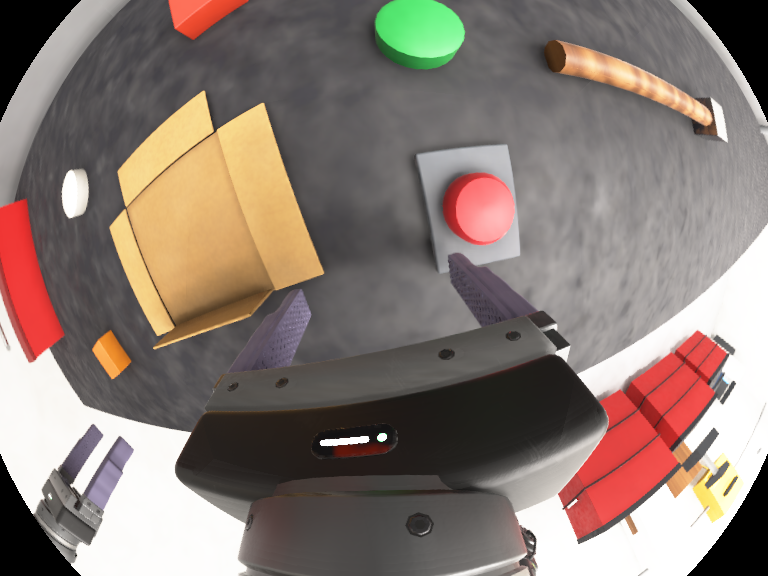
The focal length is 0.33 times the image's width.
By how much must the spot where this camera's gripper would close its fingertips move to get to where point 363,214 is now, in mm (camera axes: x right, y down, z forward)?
(-11, -58, 11)

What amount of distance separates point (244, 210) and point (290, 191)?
4.5 cm

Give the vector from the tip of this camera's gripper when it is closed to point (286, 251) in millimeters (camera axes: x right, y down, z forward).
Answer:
(-76, -29, 14)

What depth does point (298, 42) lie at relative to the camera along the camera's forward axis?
0.436 feet

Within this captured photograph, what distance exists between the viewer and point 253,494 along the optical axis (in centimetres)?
3.6

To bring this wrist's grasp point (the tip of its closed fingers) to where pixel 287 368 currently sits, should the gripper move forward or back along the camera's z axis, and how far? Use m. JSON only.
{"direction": "back", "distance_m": 0.109}

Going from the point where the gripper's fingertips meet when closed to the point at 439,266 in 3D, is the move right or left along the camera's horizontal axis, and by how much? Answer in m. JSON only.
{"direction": "right", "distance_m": 0.052}

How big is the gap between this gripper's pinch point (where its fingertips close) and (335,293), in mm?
53

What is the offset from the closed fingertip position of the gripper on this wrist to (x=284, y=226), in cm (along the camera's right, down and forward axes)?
(-7.6, -4.9, 0.6)

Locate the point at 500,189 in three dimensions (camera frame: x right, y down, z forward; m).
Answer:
(0.084, -0.071, 0.159)

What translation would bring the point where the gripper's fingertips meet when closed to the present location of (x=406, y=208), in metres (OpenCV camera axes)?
(0.024, -0.063, 0.010)

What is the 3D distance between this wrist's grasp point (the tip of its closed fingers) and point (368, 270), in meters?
0.03

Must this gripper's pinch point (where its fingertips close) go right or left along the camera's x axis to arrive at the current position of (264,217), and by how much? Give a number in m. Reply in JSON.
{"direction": "left", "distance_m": 0.094}

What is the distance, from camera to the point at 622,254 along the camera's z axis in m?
0.21

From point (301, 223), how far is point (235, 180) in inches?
2.86

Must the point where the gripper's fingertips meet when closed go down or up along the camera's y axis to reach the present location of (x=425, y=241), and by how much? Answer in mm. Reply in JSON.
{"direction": "up", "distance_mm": 38}

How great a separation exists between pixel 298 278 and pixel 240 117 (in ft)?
0.50

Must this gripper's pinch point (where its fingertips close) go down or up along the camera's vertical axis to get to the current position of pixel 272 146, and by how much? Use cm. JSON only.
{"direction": "up", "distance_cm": 11.2}

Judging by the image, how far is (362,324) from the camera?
23.5 cm

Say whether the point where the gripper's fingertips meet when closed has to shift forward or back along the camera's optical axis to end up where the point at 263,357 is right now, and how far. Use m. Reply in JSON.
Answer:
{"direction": "back", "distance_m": 0.074}
